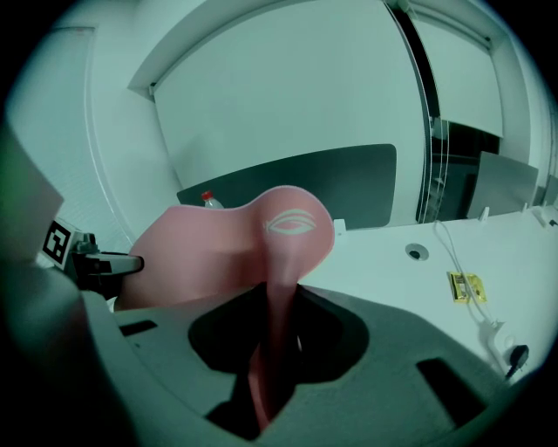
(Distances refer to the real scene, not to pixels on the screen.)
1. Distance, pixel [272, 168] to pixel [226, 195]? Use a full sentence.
The straight-line distance between pixel [272, 168] and pixel [226, 195] is 19.3 centimeters.
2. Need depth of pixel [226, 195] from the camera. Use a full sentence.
The distance between the lens and pixel [226, 195] is 42.6 centimeters.
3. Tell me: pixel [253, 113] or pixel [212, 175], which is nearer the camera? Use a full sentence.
Checking pixel [253, 113] against pixel [212, 175], the one with less depth is pixel [253, 113].
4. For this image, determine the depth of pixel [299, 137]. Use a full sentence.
The distance between the lens and pixel [299, 137] is 43.7 centimeters.
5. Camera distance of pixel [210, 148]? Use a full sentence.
The camera is separated from pixel [210, 148] by 53.5 centimeters.
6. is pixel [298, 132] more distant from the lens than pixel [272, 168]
Yep
